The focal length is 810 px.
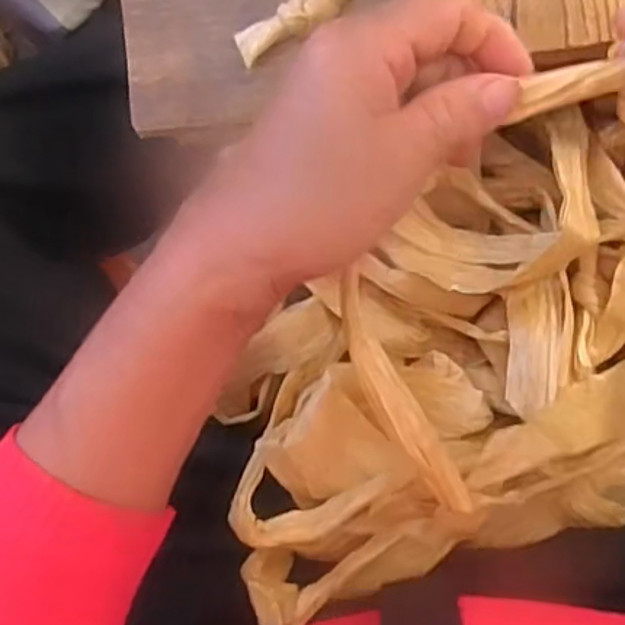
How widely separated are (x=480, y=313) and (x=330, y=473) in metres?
0.118

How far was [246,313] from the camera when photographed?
258 mm

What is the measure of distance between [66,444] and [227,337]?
0.060 metres

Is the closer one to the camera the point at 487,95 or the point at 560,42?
the point at 487,95

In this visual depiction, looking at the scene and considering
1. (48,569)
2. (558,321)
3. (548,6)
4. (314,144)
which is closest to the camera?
(314,144)

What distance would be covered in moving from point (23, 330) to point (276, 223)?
0.645ft

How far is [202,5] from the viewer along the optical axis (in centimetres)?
38.1

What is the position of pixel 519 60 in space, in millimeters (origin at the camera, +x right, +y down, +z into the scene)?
(71, -87, 271)

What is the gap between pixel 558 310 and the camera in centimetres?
38.0

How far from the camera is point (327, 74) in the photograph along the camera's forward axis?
246 mm

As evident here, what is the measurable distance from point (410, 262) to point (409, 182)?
0.135m

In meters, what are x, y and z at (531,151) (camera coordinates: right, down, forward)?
(0.117, -0.086, 0.425)

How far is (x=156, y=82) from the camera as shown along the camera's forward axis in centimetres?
38.3

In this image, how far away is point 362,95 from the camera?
245 mm

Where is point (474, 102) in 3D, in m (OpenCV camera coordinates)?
(0.053, -0.069, 0.261)

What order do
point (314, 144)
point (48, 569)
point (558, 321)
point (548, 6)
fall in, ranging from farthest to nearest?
point (558, 321), point (548, 6), point (48, 569), point (314, 144)

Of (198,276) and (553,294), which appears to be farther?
(553,294)

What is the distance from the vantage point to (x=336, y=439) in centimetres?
34.5

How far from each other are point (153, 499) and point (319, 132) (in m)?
0.142

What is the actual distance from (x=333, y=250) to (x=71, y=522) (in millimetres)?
121

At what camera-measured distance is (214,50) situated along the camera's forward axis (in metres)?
0.381

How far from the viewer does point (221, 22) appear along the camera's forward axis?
1.248 feet
